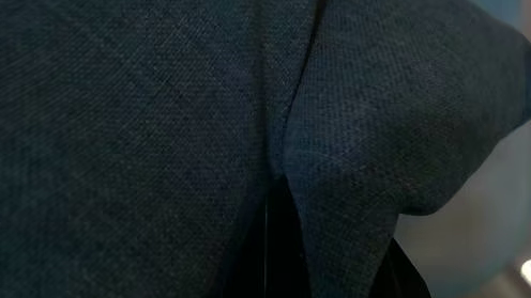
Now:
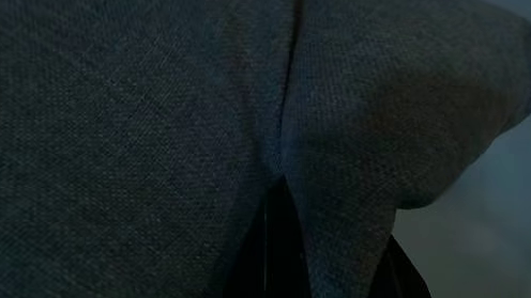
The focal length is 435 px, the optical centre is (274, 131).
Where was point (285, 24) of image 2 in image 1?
moved
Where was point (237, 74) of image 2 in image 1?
moved
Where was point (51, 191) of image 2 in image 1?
moved
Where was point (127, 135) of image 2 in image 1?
moved
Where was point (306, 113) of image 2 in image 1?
moved
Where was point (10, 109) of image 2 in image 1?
moved
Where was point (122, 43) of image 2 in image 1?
moved
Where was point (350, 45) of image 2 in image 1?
moved
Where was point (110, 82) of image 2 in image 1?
moved
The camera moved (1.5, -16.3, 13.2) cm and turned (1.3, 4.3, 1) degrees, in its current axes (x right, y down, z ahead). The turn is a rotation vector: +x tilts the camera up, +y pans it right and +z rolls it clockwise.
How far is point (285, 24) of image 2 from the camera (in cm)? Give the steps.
Match in image 1: it moved, so can't triangulate
Estimated depth ~ 11.4 cm
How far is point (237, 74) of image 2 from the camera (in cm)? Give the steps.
Match in image 1: it moved, so can't triangulate
Estimated depth ~ 10.9 cm
